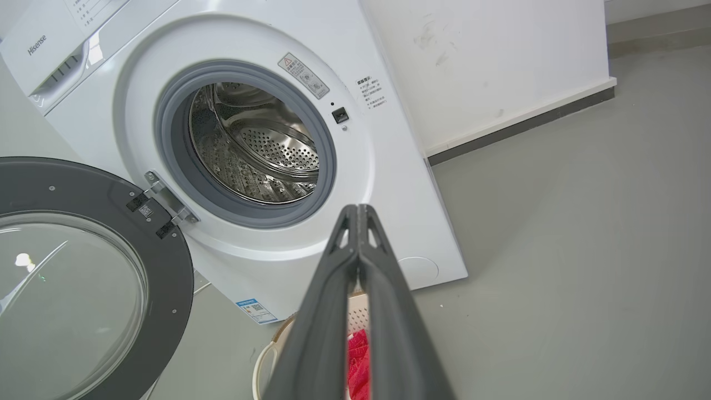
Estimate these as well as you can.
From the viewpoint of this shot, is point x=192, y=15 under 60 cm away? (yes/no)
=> yes
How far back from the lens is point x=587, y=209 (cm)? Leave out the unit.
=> 66.1
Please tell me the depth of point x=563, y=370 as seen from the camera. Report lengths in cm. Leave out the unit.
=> 45.0
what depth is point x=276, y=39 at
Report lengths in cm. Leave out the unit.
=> 40.3
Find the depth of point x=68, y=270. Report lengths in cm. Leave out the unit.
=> 43.0
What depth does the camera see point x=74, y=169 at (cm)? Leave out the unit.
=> 45.1
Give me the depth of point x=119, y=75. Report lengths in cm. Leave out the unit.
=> 44.2
